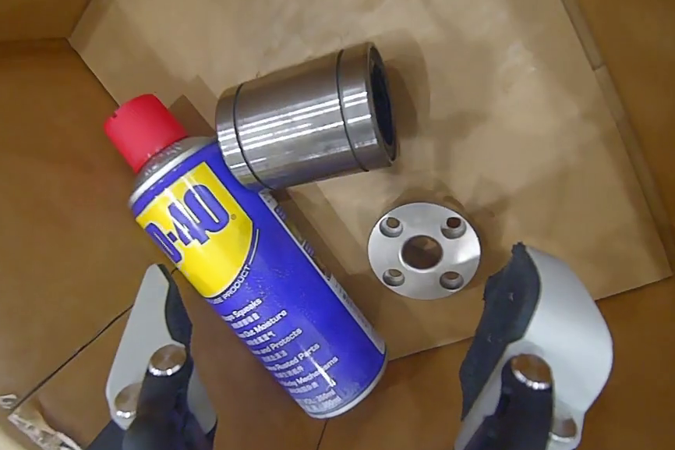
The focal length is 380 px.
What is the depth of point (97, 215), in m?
0.187
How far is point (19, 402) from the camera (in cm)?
13.6
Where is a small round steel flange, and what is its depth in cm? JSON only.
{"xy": [423, 248], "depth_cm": 19.7}
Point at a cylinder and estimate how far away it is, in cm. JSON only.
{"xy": [316, 119], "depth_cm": 14.4}
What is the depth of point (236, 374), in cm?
21.1
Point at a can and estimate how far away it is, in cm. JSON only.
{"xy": [236, 246], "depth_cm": 17.6}
